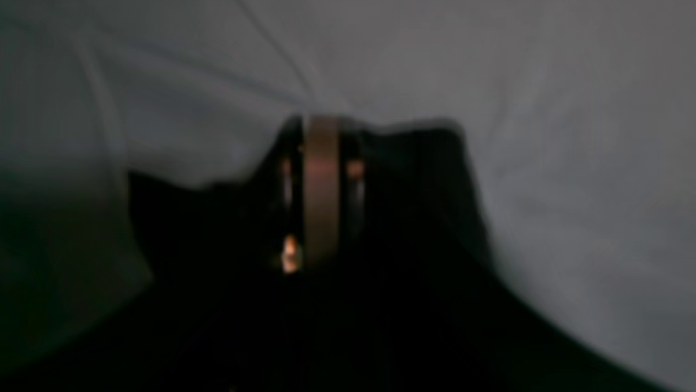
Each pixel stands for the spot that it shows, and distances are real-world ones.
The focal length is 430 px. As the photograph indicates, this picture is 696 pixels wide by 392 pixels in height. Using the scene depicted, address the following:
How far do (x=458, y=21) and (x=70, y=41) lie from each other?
27.8 cm

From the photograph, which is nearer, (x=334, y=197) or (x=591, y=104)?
(x=334, y=197)

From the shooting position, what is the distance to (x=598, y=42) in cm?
24.5

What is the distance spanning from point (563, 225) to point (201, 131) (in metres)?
0.217

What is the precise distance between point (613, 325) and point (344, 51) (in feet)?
0.683

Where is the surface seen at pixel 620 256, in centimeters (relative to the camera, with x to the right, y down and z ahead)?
(13.5, 2.9, 22.2)

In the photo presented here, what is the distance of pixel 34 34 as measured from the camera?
312 mm

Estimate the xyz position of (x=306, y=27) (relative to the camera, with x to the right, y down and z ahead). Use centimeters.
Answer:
(-2.8, -11.1, 27.8)

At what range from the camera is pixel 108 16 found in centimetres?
30.5

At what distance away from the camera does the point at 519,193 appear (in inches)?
9.25

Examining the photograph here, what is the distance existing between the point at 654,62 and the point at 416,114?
0.430 feet

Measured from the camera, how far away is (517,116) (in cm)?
24.4

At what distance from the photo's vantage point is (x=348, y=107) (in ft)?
0.855

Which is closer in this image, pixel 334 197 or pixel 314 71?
pixel 334 197

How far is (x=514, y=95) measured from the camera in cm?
24.6

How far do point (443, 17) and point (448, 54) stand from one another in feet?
0.086

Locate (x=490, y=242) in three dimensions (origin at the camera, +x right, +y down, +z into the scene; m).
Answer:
(0.074, 0.024, 0.231)

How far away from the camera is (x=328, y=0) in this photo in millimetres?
279

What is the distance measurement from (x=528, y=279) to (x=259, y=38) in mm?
218

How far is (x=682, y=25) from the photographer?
240 mm
